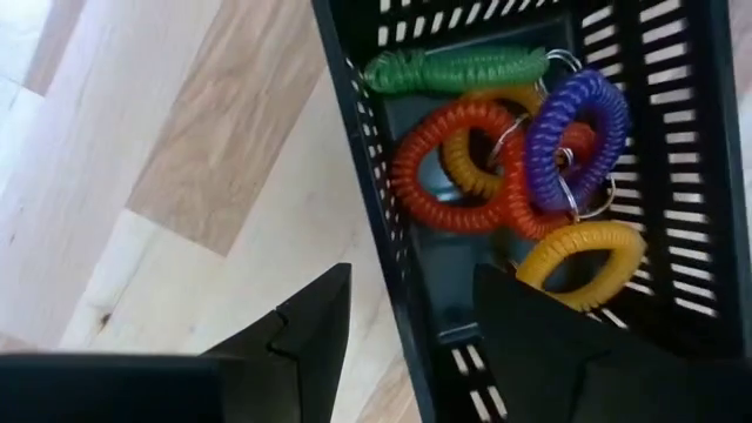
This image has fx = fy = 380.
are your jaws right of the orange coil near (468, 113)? Nope
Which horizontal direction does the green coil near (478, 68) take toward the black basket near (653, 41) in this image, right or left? Right
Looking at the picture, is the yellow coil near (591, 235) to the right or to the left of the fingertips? Right
